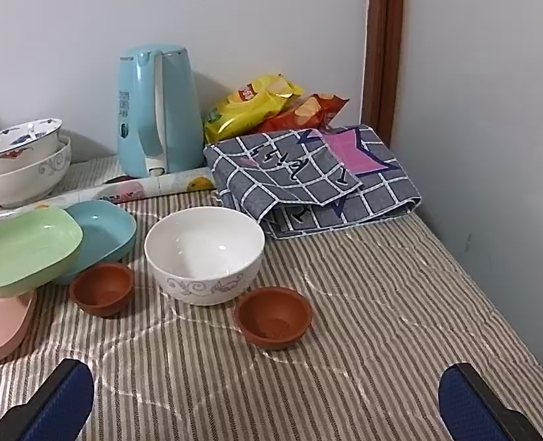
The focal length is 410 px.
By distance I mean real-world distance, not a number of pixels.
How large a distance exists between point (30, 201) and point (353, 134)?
1.694 ft

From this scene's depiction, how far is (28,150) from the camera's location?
521 mm

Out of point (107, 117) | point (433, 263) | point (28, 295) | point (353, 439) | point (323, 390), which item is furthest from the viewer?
point (107, 117)

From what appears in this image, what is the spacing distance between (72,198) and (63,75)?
25.4cm

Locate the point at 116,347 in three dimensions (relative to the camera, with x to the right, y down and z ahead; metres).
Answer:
(-0.149, 0.120, 0.356)

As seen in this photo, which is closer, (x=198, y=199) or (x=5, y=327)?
(x=5, y=327)

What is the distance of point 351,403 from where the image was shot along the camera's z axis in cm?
31.4

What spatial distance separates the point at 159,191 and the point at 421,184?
1.561ft

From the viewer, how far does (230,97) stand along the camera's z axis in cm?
69.9

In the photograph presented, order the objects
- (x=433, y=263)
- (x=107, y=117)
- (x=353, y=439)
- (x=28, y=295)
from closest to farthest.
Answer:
(x=353, y=439)
(x=28, y=295)
(x=433, y=263)
(x=107, y=117)

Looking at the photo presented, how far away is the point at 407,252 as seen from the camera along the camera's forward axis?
491mm

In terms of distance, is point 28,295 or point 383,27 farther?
point 383,27

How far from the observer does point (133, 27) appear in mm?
625

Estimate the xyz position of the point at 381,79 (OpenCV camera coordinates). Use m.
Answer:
(0.220, -0.285, 0.761)

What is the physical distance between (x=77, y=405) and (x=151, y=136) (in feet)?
1.590

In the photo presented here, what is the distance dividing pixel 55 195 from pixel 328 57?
22.15 inches

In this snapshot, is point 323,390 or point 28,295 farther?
point 28,295

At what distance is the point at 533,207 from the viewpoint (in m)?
0.462

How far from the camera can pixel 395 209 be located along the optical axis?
1.783 ft

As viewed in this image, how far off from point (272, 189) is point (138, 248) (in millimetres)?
179

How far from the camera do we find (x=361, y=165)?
0.578 meters

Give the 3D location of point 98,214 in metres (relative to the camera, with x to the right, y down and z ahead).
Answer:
(-0.235, -0.010, 0.520)

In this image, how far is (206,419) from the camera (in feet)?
0.981
